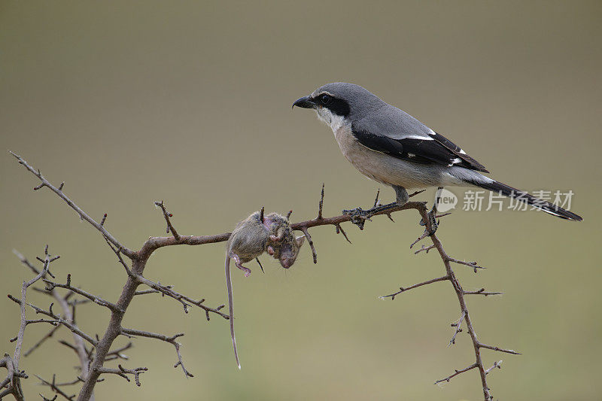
Give me the range from the camera to the dead mouse. Give it in inches. Digits only.
23.1
Is the spot at pixel 382,128 farther from the camera than the spot at pixel 248,230, or is it the other way around?
spot at pixel 382,128
Judging from the image, how far is the dead mouse @ 254,247 from the gray shrike bird @ 401,147, in inches? Digits only.
8.7
please estimate depth for the gray shrike bird
Give it in inches. Digits only.
29.7
What's the depth of the spot at pixel 393,155 in this frame, in inches? Digits only.
29.8
Could you estimate how far the spot at pixel 387,169 is from the camera, in inches? Digits only.
29.8
distance from the spot at pixel 248,230 to the spot at pixel 387,169, in inches? Digits only.
8.3
